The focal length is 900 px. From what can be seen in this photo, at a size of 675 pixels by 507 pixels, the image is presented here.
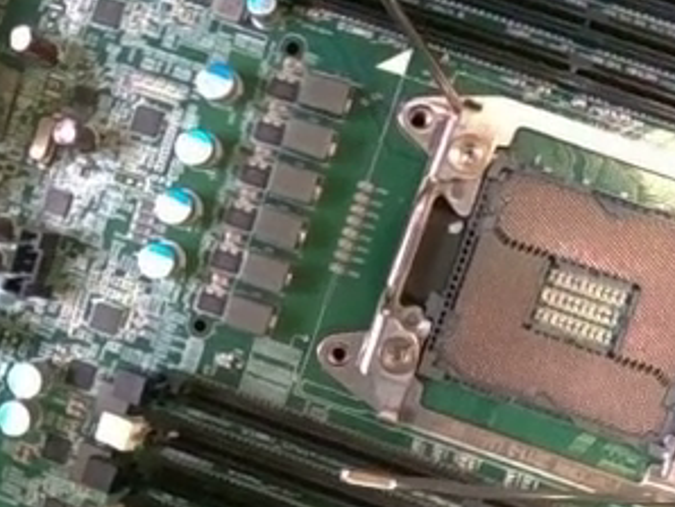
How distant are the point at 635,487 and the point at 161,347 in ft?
0.367

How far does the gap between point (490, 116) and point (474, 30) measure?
0.019m

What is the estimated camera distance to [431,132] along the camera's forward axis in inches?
7.90

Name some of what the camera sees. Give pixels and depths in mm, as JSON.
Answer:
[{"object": "bare CPU socket", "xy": [576, 295], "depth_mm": 200}]

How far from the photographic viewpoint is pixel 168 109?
8.14 inches

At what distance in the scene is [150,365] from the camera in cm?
20.6

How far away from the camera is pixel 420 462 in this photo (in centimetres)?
20.0

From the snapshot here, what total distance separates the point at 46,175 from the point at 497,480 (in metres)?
0.126

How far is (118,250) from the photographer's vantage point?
8.15 inches

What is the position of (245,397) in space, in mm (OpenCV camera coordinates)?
(-21, 33, 202)

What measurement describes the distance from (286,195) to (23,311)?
0.068 metres

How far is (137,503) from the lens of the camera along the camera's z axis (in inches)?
7.76

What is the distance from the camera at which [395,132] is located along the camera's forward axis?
0.666 feet

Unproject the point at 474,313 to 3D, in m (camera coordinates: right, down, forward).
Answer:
(0.030, 0.014, 0.199)

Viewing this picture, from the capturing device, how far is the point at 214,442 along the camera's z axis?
19.9cm
